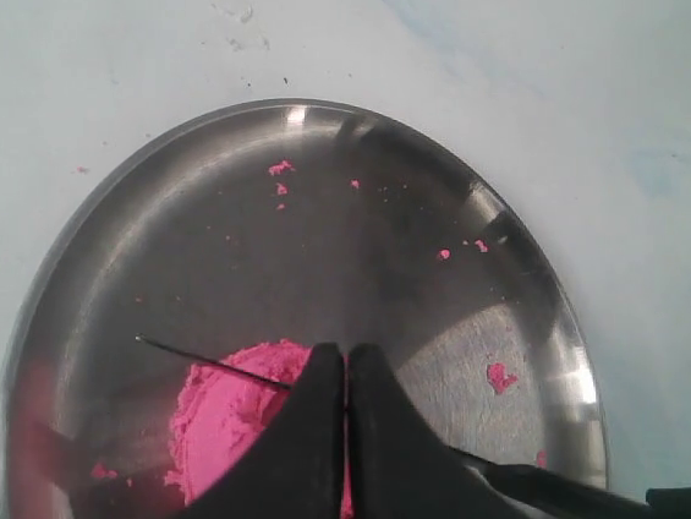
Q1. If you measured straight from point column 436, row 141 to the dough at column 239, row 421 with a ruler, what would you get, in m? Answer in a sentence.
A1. The segment joining point column 436, row 141 and the dough at column 239, row 421 has a length of 0.194 m.

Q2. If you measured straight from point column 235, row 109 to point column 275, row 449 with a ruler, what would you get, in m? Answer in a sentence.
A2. The segment joining point column 235, row 109 and point column 275, row 449 has a length of 0.182 m.

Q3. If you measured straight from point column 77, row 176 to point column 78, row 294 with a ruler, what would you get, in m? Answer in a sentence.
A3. The segment joining point column 77, row 176 and point column 78, row 294 has a length of 0.045 m.

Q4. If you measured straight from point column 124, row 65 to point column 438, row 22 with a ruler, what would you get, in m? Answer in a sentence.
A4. The segment joining point column 124, row 65 and point column 438, row 22 has a length of 0.196 m.

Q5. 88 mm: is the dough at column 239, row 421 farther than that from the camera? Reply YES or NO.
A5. YES

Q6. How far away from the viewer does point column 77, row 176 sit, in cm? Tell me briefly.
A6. Point column 77, row 176 sits 21.2 cm from the camera.

